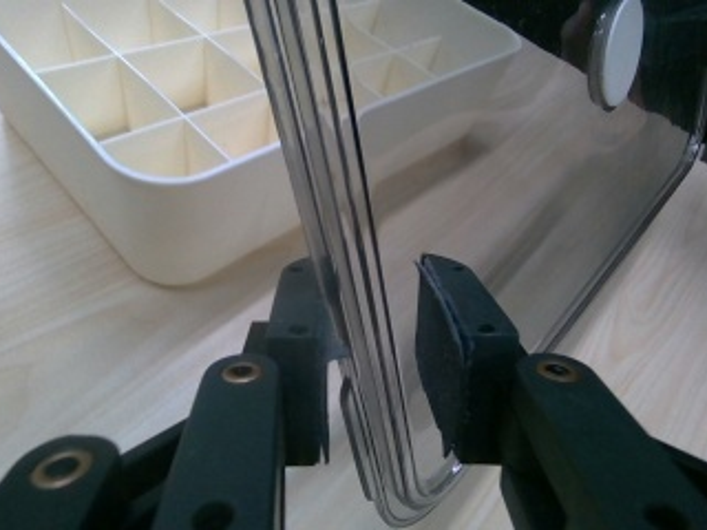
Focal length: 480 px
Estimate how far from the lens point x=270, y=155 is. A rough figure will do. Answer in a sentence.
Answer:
Point x=270, y=155 lies at roughly 19 cm from the camera.
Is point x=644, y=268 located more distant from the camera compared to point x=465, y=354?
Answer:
yes
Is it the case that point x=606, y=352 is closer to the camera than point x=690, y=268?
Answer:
yes
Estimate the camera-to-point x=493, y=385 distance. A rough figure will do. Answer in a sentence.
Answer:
The distance from the camera to point x=493, y=385 is 8 cm.
